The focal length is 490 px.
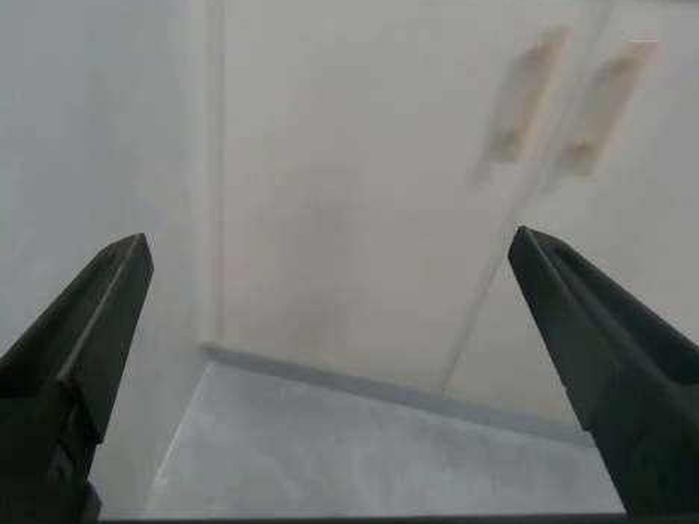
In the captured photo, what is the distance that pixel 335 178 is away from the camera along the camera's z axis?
64.8 centimetres

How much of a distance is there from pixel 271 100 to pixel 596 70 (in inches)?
14.18

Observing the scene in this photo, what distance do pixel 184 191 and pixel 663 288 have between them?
663 millimetres

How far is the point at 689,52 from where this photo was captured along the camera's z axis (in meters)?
0.527

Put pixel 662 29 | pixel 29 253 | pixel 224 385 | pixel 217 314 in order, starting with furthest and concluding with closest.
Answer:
pixel 224 385 → pixel 217 314 → pixel 662 29 → pixel 29 253

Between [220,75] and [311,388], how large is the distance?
2.005 feet

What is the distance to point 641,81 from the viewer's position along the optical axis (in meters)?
0.547

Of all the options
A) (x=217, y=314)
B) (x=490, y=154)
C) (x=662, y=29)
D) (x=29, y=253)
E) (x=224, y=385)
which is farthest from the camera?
(x=224, y=385)

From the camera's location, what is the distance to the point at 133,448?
0.657 meters

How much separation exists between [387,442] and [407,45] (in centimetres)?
67.2

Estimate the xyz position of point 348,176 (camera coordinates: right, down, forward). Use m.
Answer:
(-0.003, -0.112, 0.646)

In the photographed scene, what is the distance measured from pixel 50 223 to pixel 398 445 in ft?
2.363

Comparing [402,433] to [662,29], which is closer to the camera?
[662,29]

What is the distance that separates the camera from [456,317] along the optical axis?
2.531 ft

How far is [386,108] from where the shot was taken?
0.588 metres

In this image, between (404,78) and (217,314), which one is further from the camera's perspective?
(217,314)

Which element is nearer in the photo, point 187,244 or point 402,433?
point 187,244

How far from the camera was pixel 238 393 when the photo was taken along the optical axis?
0.920m

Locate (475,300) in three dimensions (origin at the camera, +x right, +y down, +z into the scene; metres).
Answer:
(0.185, 0.058, 0.749)

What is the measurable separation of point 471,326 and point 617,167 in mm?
300

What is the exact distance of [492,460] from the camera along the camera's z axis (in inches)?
35.95

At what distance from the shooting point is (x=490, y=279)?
723 mm

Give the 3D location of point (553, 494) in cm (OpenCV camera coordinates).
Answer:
(35.6, 41.1, 88.7)
